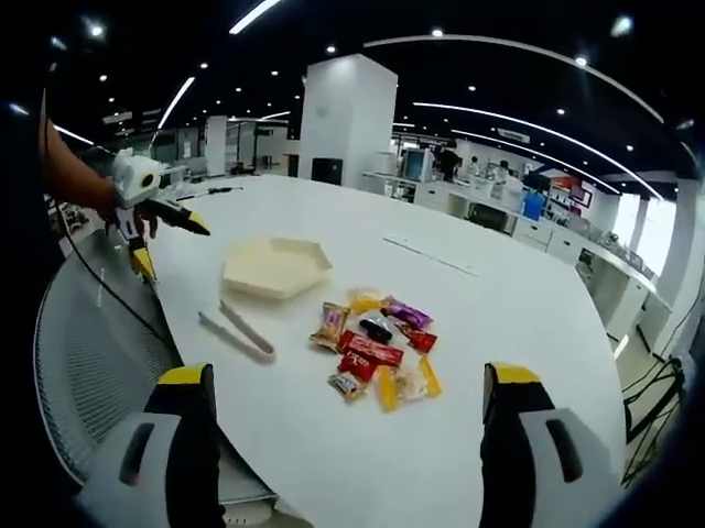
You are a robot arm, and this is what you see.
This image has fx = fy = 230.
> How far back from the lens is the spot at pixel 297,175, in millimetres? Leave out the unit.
3558
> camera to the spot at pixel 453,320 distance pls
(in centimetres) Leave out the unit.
36
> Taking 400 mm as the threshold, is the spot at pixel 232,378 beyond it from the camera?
No.
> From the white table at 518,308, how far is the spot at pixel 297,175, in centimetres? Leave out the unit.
374
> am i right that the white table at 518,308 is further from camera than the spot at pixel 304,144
No.
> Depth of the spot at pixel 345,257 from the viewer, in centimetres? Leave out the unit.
54
